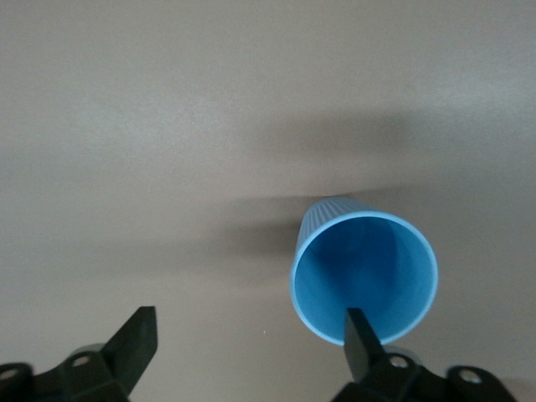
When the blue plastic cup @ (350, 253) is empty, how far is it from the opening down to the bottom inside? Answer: 0.107 metres
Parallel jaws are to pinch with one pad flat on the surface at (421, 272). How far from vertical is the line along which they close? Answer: 87°
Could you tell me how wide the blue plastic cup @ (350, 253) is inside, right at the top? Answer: 0.074 metres
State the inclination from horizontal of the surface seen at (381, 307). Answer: 89°
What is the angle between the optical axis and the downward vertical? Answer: 12°
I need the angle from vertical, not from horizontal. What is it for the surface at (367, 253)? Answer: 11°
